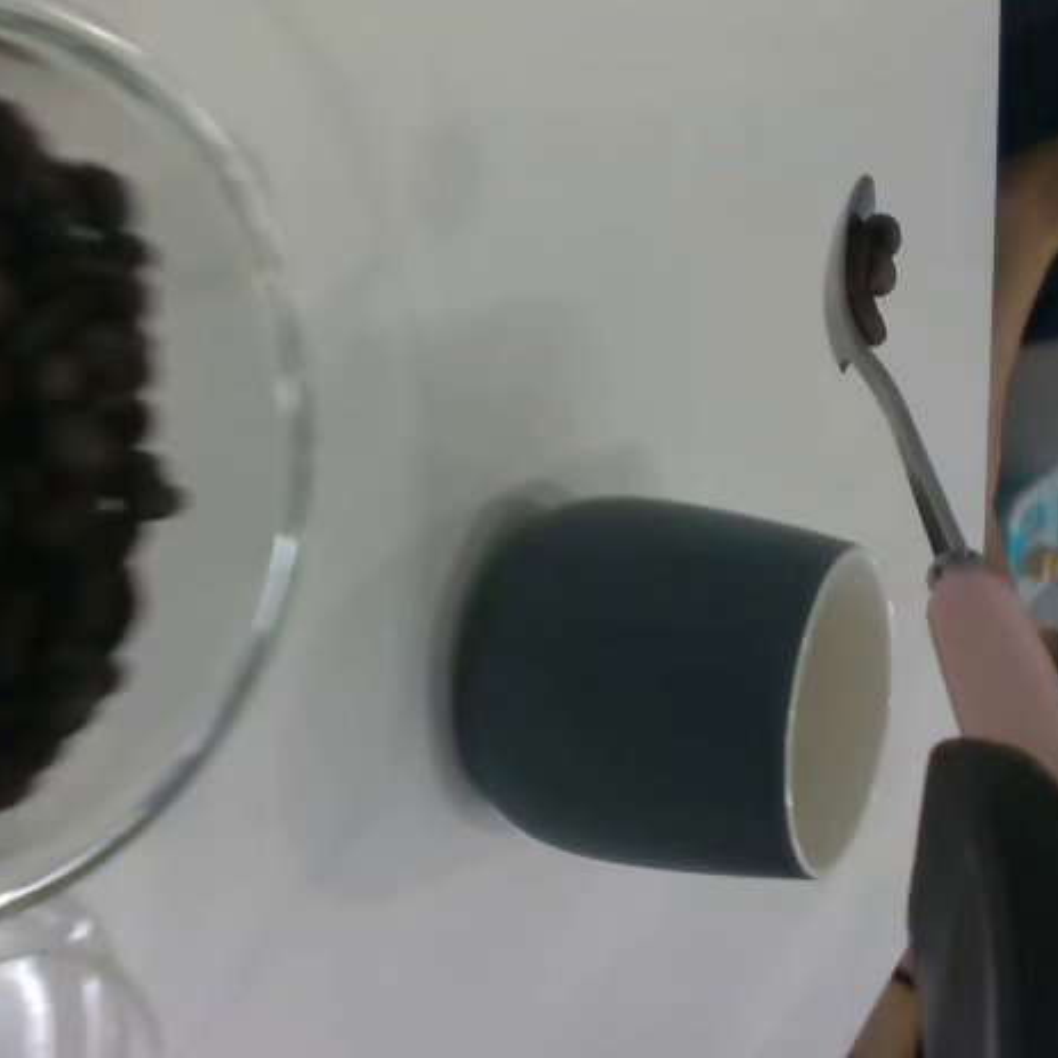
Q1. Grasp planning: width of the cup?
A1. Around 11.9 cm across.

